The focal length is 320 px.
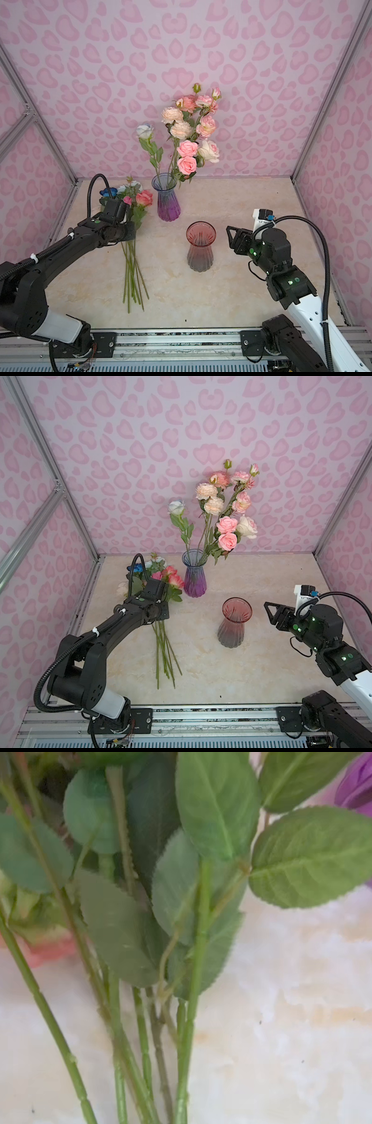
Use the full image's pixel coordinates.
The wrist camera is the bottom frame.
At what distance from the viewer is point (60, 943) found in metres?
0.170

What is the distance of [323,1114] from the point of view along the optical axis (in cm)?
19.0

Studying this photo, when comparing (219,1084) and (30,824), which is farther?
(219,1084)

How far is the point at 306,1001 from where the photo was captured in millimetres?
200

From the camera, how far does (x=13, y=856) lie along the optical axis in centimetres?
14.5

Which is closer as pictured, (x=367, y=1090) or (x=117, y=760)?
(x=117, y=760)

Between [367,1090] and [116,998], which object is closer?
[116,998]

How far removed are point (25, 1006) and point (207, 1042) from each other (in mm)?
112

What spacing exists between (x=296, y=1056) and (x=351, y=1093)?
42 millimetres

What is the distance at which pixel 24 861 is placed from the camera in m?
0.146

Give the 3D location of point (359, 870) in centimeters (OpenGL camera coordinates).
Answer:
(5.0, 1.8, -9.4)

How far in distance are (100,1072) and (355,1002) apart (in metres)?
0.166

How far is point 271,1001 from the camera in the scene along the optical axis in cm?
19.8

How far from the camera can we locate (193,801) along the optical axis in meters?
0.095

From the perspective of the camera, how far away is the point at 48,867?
147 millimetres

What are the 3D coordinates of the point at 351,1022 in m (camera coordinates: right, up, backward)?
(0.106, -0.052, -0.200)

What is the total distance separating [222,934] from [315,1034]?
0.125m

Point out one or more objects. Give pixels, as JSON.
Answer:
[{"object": "green stem", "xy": [185, 1078]}]
